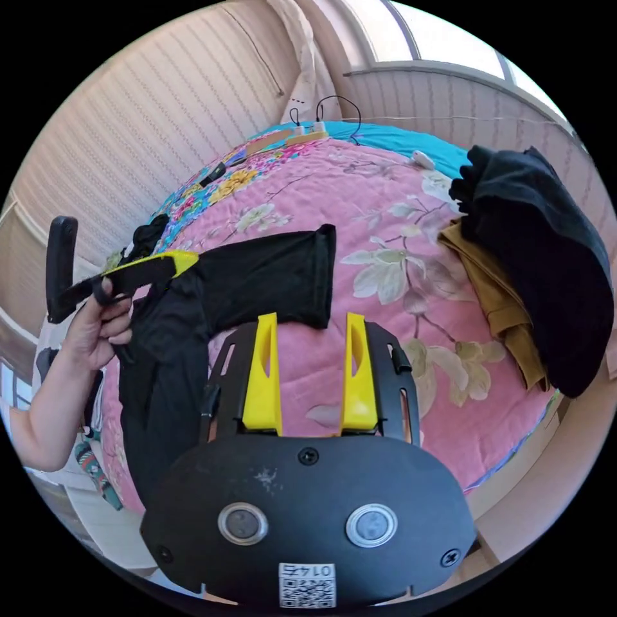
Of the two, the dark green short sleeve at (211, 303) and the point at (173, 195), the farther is the point at (173, 195).
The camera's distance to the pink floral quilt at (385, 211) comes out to 10 in.
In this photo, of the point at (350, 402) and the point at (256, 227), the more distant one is the point at (256, 227).
